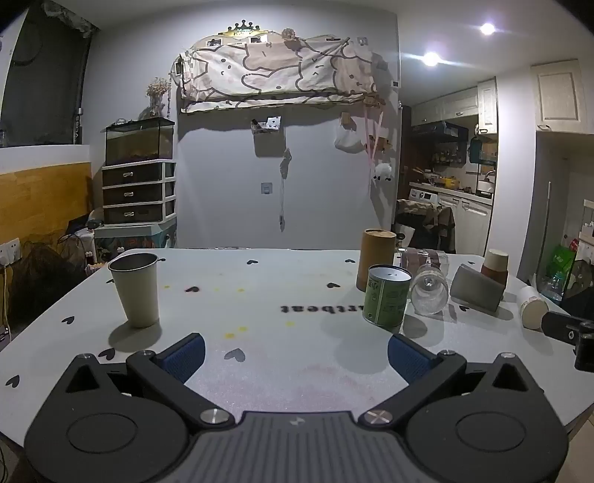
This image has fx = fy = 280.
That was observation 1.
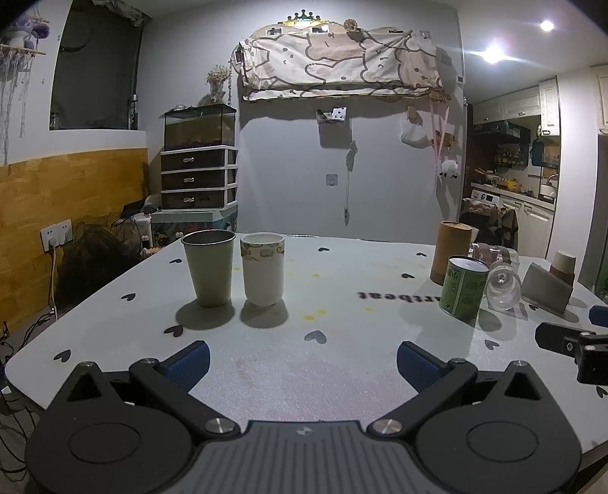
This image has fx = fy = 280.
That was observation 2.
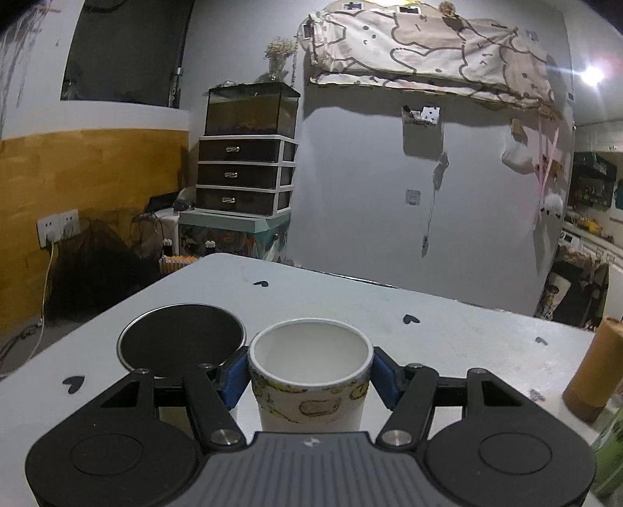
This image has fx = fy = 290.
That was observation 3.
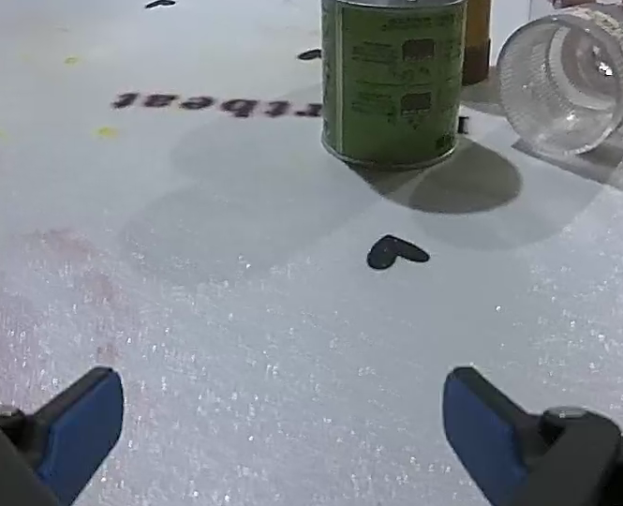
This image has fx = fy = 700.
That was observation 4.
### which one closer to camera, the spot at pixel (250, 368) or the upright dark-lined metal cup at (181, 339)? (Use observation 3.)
The closer one is the spot at pixel (250, 368).

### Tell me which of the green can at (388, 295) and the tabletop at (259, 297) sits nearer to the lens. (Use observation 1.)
The green can is nearer the lens.

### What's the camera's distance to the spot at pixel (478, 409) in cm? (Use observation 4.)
About 11.4 centimeters from the camera.

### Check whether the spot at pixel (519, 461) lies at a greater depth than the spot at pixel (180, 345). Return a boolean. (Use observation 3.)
False

